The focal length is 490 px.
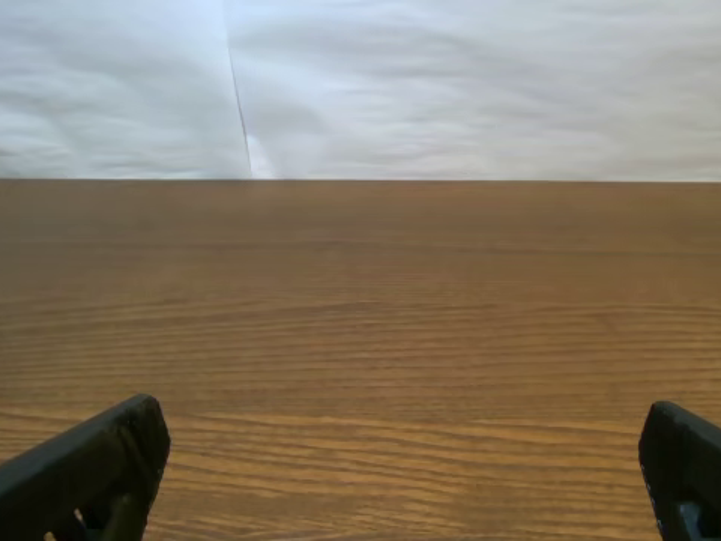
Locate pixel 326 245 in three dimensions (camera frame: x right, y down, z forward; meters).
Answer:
(-0.033, -0.025, 0.504)

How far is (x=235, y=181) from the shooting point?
658mm

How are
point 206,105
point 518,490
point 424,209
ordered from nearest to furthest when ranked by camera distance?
1. point 518,490
2. point 424,209
3. point 206,105

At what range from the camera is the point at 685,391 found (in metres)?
0.308

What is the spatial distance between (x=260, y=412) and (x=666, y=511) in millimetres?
273

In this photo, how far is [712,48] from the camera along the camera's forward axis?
50.0 centimetres

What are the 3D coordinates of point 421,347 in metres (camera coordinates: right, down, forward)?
(0.046, 0.058, 0.365)

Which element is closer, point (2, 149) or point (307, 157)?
point (307, 157)

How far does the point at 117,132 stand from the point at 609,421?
25.26 inches

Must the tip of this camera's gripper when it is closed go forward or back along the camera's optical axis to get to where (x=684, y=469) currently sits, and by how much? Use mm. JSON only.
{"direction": "back", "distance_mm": 20}

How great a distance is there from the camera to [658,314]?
1.233 ft

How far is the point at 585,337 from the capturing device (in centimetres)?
36.1

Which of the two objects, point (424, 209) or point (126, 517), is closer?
point (126, 517)

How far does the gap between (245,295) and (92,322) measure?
0.405 ft

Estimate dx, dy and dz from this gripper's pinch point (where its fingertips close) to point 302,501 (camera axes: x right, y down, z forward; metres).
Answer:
(-0.040, 0.094, 0.170)

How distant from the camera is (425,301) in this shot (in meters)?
0.414

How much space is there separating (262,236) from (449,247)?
0.645ft

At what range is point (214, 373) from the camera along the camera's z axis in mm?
360

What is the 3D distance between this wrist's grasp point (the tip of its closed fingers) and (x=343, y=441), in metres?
0.215

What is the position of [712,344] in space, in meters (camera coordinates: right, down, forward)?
(0.262, 0.055, 0.342)

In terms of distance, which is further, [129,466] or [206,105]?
[206,105]

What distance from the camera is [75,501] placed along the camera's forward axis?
0.251 feet

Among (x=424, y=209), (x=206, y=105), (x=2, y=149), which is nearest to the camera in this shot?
(x=424, y=209)

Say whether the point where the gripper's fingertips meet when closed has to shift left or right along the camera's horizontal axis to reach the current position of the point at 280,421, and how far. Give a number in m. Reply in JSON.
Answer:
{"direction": "left", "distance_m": 0.059}

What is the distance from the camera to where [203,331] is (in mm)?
401

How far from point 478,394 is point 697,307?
0.697 ft

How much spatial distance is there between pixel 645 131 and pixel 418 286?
0.360m
